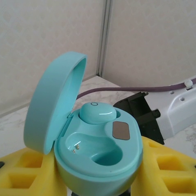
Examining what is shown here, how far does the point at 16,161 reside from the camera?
6.3 cm

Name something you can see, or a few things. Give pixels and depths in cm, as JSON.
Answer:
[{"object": "teal charging case", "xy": [99, 159], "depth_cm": 6.9}]

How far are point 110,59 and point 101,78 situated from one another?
123mm

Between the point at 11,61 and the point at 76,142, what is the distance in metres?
0.60

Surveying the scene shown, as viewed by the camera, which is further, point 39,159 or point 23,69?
point 23,69

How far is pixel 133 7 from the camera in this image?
0.74 m

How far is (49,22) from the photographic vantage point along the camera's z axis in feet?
2.02

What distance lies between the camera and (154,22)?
27.99 inches

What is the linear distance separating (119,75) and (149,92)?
71.4 centimetres

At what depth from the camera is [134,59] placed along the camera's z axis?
849mm

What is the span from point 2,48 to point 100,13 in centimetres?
51.6

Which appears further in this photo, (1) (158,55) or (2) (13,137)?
(1) (158,55)

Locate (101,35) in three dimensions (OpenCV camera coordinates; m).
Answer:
(0.022, -0.350, 0.892)

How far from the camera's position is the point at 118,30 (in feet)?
2.76

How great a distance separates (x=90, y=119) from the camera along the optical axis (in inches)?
3.39

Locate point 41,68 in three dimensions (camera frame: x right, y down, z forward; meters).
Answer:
(-0.243, -0.128, 0.680)

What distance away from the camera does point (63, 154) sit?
6.2 cm

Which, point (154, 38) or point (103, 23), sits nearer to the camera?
point (154, 38)
